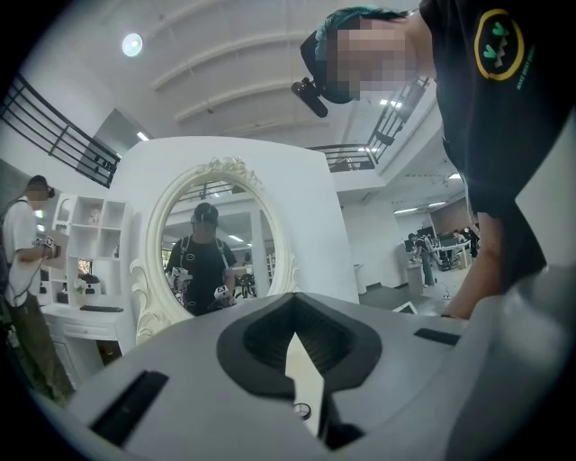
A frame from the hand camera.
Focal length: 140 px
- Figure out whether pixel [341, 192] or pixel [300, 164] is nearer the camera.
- pixel [300, 164]
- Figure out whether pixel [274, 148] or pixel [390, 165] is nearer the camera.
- pixel [274, 148]
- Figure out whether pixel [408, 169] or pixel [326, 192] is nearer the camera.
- pixel [326, 192]
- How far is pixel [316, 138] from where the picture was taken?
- 391 cm
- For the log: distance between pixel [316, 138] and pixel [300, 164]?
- 380 cm
